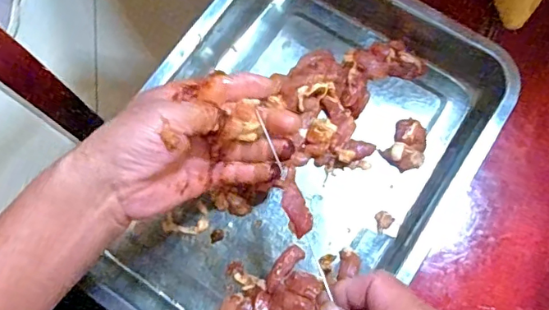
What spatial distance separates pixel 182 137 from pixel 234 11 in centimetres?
18.7

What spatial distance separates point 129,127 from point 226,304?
16.8 centimetres

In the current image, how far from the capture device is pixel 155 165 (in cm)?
31.4

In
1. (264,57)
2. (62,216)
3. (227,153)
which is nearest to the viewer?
(62,216)

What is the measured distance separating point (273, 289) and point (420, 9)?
272 mm

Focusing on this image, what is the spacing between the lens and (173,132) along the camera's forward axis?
12.06 inches

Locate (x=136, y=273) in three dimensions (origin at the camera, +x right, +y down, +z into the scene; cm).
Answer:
(-11.4, 9.8, 41.1)

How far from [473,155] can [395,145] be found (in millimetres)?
64

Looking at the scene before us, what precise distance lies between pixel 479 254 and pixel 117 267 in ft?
0.986

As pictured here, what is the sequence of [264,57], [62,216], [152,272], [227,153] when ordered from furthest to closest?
1. [264,57]
2. [152,272]
3. [227,153]
4. [62,216]

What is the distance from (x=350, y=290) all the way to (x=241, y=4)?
0.286m

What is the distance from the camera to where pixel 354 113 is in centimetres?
43.3

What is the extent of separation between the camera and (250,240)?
0.410m

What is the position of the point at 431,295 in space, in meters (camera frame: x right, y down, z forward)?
(0.128, 0.115, 0.398)

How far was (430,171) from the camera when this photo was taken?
423mm

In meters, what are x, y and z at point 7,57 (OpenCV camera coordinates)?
(-0.161, -0.058, 0.310)

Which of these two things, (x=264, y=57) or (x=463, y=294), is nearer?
(x=463, y=294)

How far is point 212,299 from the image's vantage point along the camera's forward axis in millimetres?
400

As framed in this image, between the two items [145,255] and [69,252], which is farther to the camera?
[145,255]

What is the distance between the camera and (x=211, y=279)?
1.330ft

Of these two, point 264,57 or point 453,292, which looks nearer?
point 453,292

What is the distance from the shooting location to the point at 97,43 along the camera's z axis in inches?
38.94

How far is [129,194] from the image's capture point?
12.52 inches
